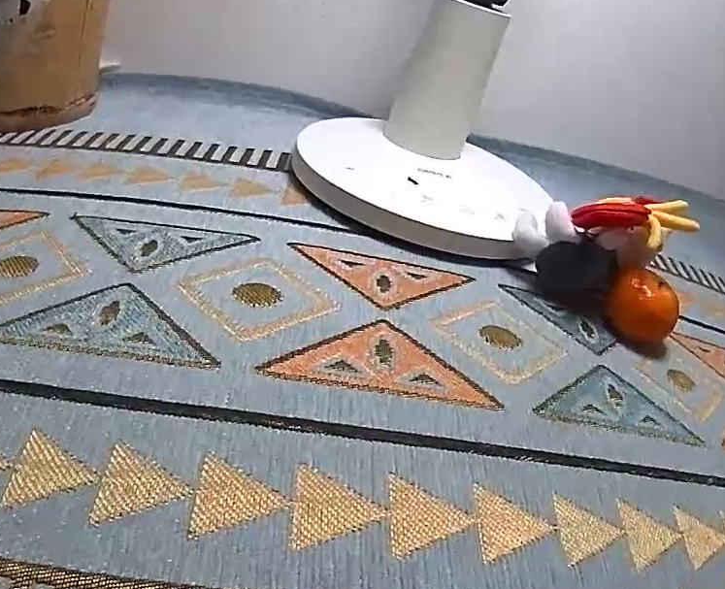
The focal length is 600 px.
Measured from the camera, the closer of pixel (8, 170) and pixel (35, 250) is pixel (35, 250).
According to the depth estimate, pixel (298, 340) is 21.1cm from the camera.
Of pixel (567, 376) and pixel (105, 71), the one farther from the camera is pixel (105, 71).
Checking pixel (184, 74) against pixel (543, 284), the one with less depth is pixel (543, 284).
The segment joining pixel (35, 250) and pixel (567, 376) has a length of 22.7cm.
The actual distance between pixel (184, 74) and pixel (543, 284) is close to 29.5cm.
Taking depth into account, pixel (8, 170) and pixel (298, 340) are 20.2cm apart.
